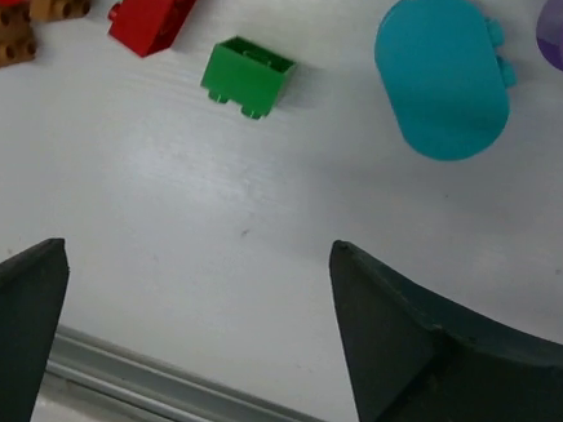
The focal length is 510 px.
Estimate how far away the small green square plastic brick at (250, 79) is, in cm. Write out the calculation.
Real size ≈ 3.2 cm
Edges: (210, 60), (279, 93)
Size in the image = √((279 - 210)² + (93 - 60)²) = 76 px
Distance from the camera = focal length × real size / size in the image = 510 × 3.2 / 76 = 21.5 cm
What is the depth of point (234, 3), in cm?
22.7
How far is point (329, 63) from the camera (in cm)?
22.4
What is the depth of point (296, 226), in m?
0.259
